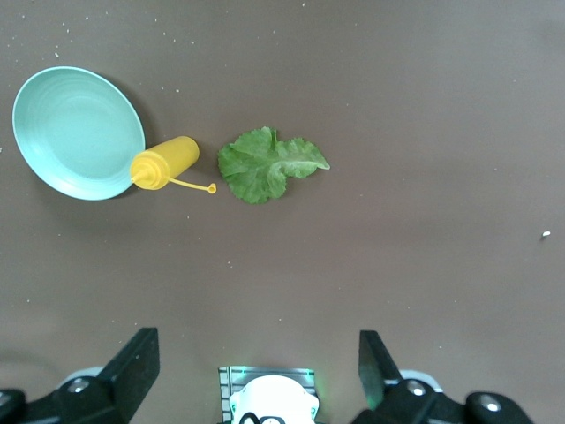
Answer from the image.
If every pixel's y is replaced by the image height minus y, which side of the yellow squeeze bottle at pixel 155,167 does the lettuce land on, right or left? Right.
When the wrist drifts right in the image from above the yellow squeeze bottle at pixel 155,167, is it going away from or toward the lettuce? Toward.
